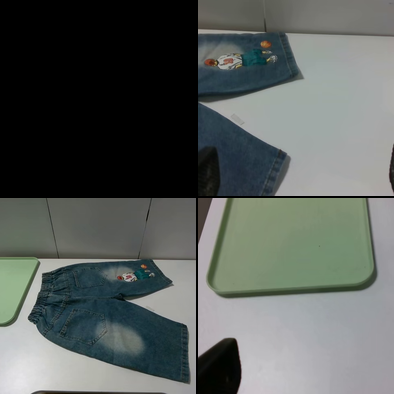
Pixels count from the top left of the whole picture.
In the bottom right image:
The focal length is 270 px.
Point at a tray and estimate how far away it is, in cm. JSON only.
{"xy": [294, 237], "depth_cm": 44.1}
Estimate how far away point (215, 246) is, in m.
0.445
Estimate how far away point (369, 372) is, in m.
0.324
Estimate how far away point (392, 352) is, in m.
0.333
